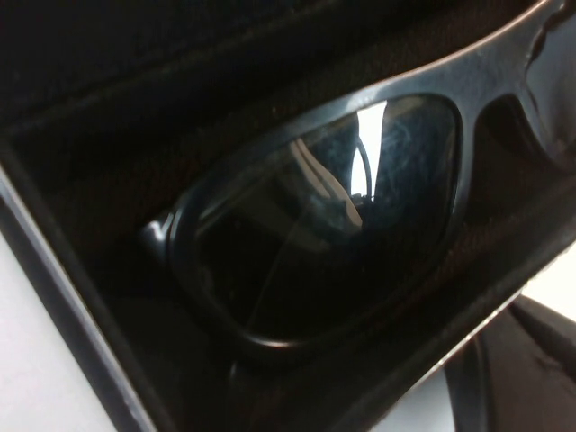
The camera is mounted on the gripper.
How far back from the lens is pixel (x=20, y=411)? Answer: 4.3 inches
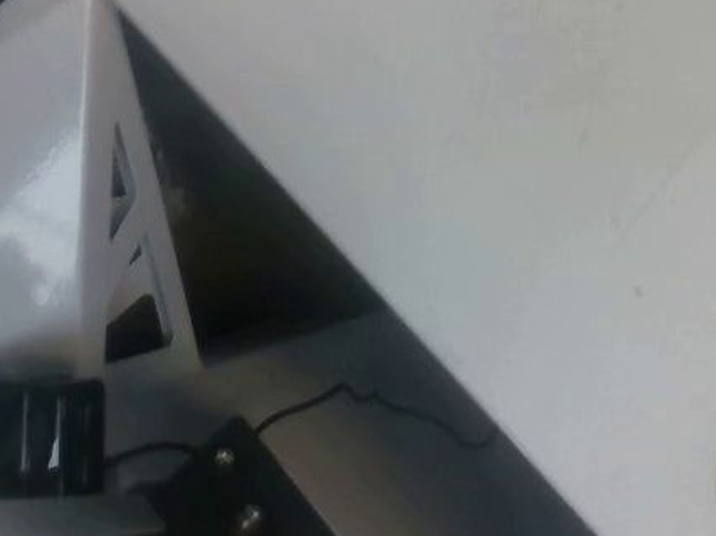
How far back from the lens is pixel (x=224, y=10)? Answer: 17.9 inches
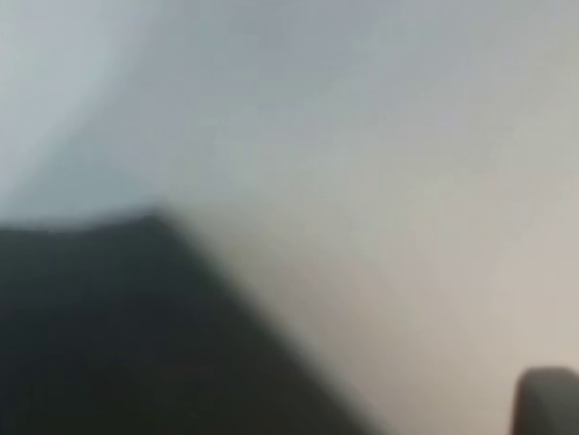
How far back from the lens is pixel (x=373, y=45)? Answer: 7.8 inches
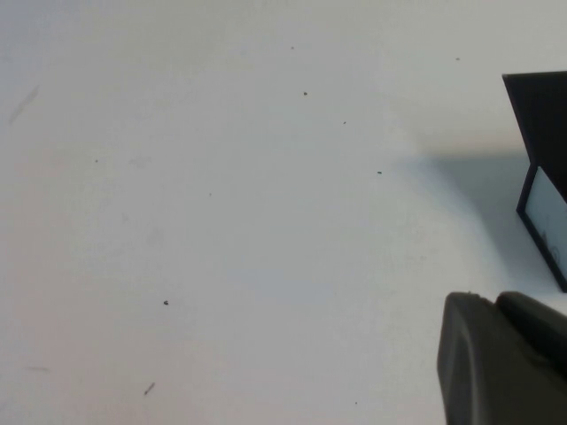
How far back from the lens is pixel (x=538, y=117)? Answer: 11.7 inches
